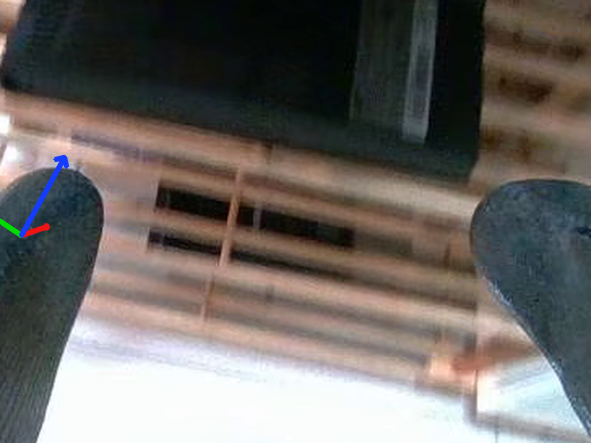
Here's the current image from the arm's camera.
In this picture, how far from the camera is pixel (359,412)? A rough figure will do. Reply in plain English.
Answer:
The picture puts pixel (359,412) at a depth of 0.76 m.
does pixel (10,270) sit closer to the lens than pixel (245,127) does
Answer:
yes
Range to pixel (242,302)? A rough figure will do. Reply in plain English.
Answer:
The camera is separated from pixel (242,302) by 0.66 m.
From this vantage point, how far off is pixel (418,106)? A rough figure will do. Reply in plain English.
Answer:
Looking through the camera, pixel (418,106) is about 0.28 m away.
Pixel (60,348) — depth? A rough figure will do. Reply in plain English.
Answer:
From the lens, pixel (60,348) is about 0.09 m away.
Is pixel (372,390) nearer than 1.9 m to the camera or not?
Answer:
yes
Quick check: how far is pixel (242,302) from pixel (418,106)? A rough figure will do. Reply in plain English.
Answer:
From pixel (242,302) to pixel (418,106) it is 0.42 m.
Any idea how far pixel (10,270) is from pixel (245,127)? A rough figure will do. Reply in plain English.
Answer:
Pixel (245,127) lies at a distance from pixel (10,270) of about 0.22 m.
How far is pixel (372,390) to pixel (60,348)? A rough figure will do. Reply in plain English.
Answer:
Measured point to point, pixel (372,390) and pixel (60,348) are 0.71 m apart.
